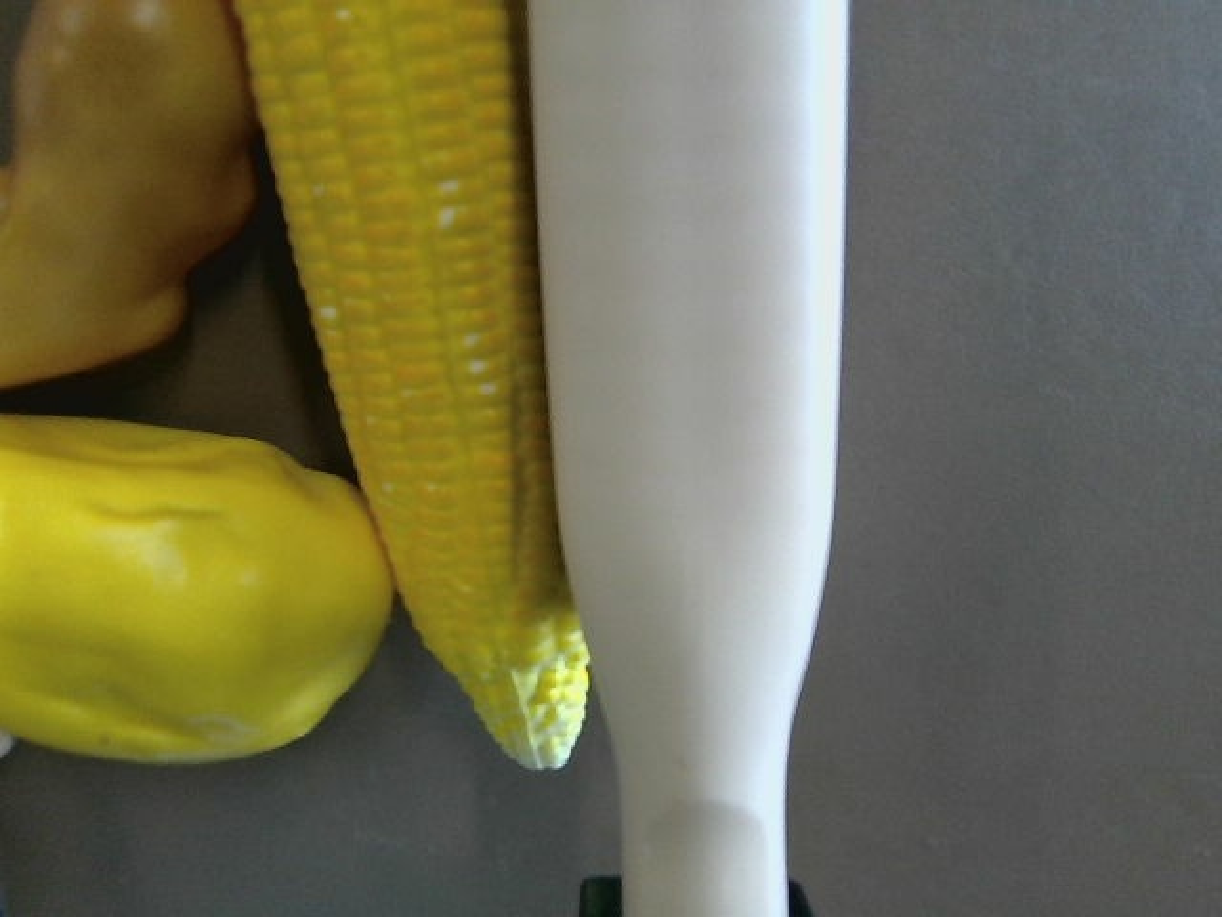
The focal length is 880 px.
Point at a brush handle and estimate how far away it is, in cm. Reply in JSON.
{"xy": [690, 115], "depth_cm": 9.5}
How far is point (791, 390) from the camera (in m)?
0.103
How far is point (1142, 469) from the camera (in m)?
0.200
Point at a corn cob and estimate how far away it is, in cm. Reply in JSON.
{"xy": [392, 100], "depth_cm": 11.1}
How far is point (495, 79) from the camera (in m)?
0.112
